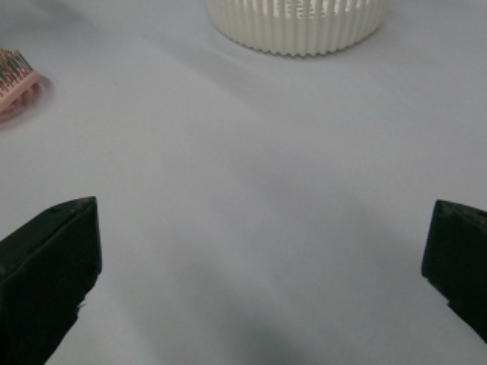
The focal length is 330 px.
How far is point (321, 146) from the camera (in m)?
0.193
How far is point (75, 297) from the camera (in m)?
0.076
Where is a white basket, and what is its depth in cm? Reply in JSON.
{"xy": [288, 26], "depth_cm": 22.4}
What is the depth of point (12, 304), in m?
0.057
